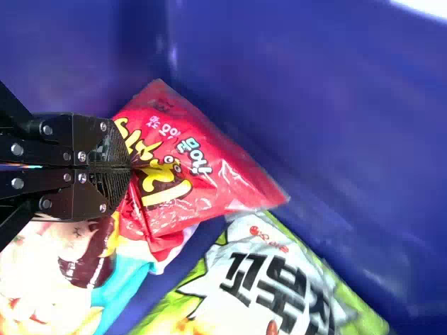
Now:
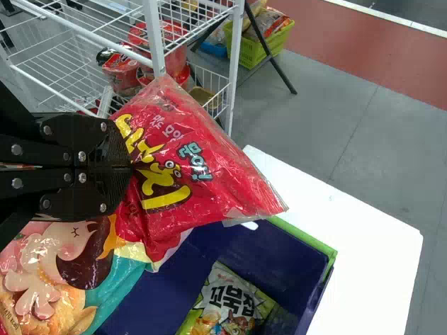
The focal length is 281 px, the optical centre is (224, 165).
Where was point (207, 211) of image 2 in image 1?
moved
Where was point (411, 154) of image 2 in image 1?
out of view
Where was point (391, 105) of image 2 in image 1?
out of view
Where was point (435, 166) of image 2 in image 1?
out of view
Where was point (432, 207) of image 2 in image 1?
out of view
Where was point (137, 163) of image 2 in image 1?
moved
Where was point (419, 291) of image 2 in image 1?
out of view
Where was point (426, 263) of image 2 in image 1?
out of view
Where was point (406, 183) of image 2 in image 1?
out of view
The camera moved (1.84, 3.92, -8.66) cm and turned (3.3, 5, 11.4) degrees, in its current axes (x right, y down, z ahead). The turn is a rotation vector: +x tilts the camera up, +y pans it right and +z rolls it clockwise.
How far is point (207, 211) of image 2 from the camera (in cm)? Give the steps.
In image 1: it moved, so can't triangulate
Depth by eye ≈ 18.9 cm
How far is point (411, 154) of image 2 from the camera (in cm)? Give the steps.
In image 1: out of view, so can't triangulate
Depth by eye ≈ 142.0 cm
